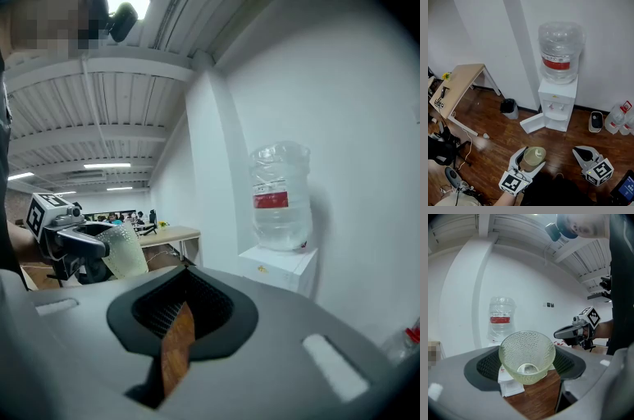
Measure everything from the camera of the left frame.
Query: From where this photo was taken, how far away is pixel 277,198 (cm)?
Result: Approx. 48.2 cm
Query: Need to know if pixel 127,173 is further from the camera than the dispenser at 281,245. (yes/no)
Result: Yes
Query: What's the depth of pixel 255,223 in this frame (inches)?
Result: Approx. 23.2 in
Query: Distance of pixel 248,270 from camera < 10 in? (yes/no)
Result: No
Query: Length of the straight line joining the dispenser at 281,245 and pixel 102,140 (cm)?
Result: Approx. 302.7 cm
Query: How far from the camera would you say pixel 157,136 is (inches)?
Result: Approx. 93.0 in
